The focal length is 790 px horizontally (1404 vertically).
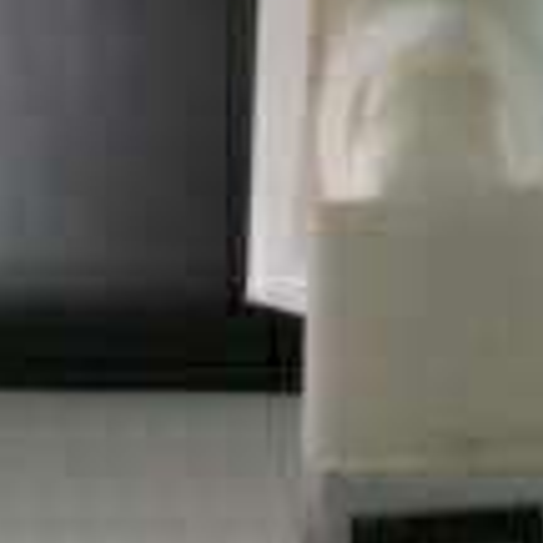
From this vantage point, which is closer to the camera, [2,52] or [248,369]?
[2,52]

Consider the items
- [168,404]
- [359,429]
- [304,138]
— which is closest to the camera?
[359,429]

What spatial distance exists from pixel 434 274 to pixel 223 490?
11.7 centimetres

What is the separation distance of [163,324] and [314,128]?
0.270 feet

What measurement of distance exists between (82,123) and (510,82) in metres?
0.10

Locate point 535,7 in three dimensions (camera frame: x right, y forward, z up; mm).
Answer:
(37, 106, 21)

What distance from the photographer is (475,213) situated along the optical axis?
0.262 feet

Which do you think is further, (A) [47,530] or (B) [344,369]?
(A) [47,530]

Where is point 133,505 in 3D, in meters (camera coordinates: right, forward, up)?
(-0.031, 0.192, -0.030)

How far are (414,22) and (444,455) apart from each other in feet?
0.12

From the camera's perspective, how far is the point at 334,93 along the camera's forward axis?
0.356 ft

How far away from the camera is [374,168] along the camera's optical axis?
0.10 meters

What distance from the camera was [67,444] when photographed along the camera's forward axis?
201mm

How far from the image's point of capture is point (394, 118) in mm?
94

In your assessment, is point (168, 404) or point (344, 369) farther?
point (168, 404)

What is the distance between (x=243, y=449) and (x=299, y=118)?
0.286 ft

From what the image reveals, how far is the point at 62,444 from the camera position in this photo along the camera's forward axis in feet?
0.66

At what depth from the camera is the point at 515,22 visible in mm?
96

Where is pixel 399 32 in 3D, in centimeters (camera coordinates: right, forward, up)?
(1.6, 9.8, 1.7)

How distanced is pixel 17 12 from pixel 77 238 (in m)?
0.04

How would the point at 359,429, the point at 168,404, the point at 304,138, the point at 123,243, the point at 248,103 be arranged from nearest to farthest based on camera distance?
1. the point at 359,429
2. the point at 304,138
3. the point at 248,103
4. the point at 123,243
5. the point at 168,404

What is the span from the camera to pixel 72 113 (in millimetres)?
164

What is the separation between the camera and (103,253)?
182mm
